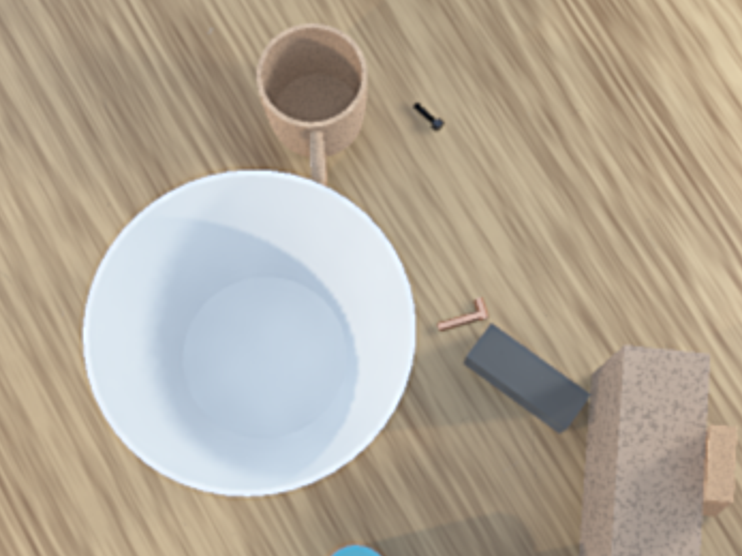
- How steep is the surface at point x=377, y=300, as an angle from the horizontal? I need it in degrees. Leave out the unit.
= 67
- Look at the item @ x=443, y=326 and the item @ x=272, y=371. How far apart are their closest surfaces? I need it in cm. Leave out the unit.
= 6
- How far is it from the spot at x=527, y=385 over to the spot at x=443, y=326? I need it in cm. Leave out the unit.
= 8
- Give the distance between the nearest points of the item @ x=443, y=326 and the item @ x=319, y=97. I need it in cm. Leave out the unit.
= 12
